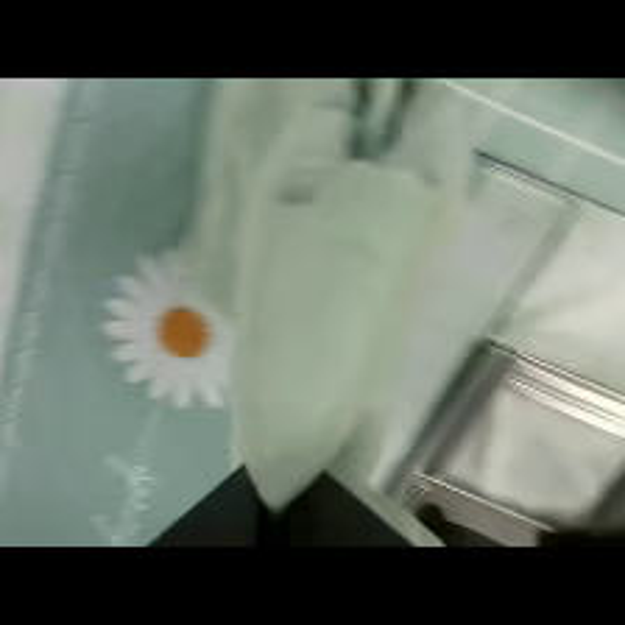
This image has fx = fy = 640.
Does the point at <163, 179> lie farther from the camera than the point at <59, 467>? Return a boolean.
false
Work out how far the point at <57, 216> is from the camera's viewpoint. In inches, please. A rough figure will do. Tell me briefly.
That's 18 inches.
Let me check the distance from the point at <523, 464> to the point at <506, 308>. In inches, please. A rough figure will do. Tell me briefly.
About 5 inches.
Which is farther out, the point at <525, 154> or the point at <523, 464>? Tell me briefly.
The point at <523, 464>, by depth.
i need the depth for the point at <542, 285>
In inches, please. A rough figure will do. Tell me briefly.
Close to 16 inches.
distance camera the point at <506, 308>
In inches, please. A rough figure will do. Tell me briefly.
It's about 17 inches away.
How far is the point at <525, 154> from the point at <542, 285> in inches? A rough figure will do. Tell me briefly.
It's about 3 inches.
